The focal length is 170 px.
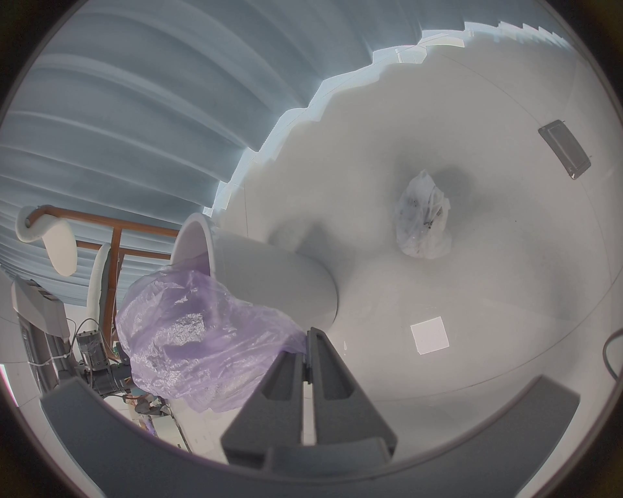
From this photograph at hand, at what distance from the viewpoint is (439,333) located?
0.193 meters

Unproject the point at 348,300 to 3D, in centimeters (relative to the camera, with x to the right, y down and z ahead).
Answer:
(6.9, 9.2, 29.1)

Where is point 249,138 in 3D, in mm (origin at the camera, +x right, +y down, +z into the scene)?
(-199, -356, 464)

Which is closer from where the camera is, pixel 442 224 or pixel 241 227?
pixel 442 224

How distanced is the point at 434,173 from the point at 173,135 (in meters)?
0.705

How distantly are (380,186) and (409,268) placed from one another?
15.2 centimetres

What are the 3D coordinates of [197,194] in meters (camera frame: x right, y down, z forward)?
(-0.482, -0.232, 0.615)

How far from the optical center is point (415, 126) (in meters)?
0.242

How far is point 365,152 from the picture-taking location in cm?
30.3

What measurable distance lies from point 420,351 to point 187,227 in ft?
1.275

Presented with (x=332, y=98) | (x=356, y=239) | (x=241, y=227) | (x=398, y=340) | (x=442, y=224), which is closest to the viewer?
(x=442, y=224)

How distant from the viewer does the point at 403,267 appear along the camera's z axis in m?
0.243

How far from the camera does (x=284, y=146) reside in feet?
1.519

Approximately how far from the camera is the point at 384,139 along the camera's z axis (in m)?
0.280

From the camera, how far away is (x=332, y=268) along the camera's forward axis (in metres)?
0.321

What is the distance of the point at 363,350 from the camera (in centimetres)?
25.7

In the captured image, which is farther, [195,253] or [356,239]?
[356,239]

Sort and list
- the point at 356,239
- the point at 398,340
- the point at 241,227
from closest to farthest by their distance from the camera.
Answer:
the point at 398,340
the point at 356,239
the point at 241,227

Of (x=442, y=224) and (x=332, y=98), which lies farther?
(x=332, y=98)

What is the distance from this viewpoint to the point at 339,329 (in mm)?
291

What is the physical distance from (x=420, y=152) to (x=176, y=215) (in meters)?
0.956

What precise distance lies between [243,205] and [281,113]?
0.346m
